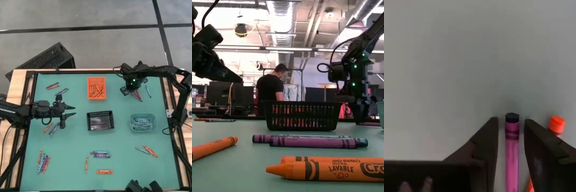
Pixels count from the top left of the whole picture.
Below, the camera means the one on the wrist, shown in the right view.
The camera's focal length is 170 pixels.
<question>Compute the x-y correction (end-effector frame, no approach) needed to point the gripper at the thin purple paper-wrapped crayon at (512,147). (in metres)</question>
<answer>Right 0.001m and down 0.007m.</answer>
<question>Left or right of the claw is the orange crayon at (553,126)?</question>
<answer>Right.</answer>
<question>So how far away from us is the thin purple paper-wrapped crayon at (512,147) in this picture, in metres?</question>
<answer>Around 0.100m.</answer>
